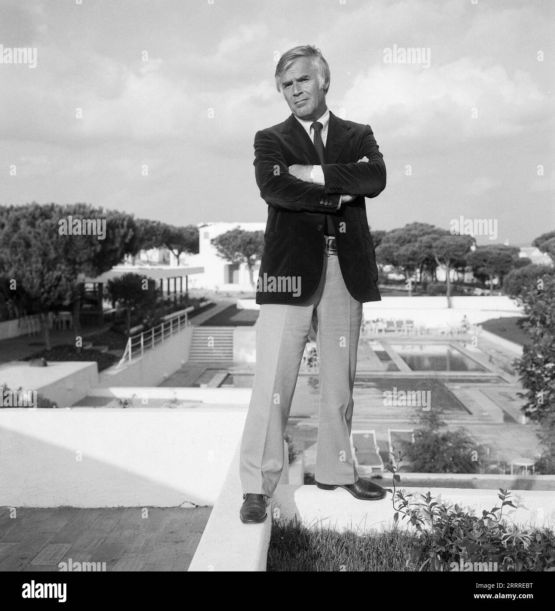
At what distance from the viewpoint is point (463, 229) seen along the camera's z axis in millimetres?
8055

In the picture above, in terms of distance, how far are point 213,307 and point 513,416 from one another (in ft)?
69.0

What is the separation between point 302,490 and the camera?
1.99 meters

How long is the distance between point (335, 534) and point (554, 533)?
2.20 ft

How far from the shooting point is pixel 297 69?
1.89m

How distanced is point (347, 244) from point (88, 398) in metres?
9.81

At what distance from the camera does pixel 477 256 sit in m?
34.7

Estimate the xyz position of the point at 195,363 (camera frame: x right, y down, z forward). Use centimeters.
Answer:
(-279, 197, 2075)

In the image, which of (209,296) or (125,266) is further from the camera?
(209,296)

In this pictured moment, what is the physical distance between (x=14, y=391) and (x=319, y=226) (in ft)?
23.3

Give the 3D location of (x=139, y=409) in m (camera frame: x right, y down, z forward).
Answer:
(-0.69, 0.52, 3.06)

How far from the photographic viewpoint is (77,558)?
7.46 ft

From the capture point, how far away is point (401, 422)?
38.2 feet

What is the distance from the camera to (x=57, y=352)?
15.7m

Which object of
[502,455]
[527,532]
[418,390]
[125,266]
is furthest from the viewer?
[125,266]

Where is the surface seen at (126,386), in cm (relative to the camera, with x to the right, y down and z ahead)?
(-336, 180, 1366)

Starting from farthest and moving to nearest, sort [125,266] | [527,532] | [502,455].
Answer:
1. [125,266]
2. [502,455]
3. [527,532]

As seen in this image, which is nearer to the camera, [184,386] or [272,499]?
[272,499]

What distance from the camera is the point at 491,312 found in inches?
1104

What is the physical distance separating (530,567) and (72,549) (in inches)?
65.2

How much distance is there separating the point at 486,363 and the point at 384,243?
18082 millimetres

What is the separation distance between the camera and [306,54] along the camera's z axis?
74.5 inches
